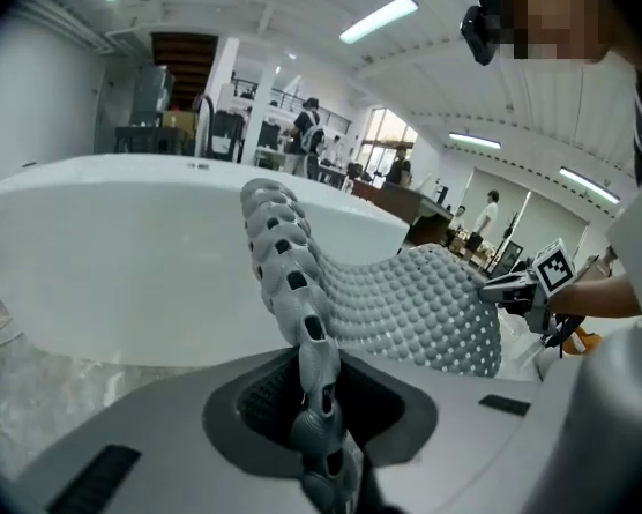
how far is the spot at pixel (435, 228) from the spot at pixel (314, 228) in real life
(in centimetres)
193.4 centimetres.
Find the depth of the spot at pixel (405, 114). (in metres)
3.443 metres.
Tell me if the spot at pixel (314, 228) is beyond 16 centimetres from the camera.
Yes.
